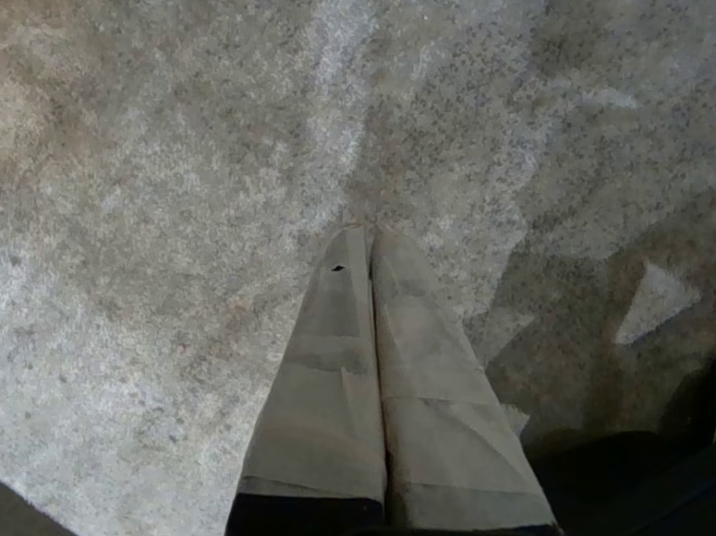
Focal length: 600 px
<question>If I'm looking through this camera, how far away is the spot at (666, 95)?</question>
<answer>0.450 meters</answer>
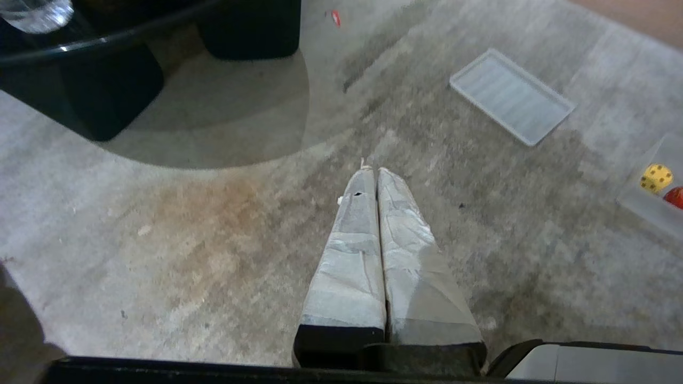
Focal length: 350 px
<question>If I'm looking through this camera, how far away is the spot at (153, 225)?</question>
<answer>0.738 meters</answer>
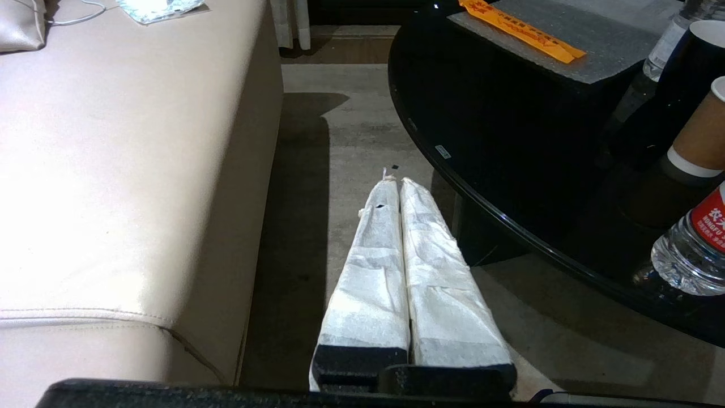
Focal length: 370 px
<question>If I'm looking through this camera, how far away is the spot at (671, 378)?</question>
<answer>0.694 meters</answer>
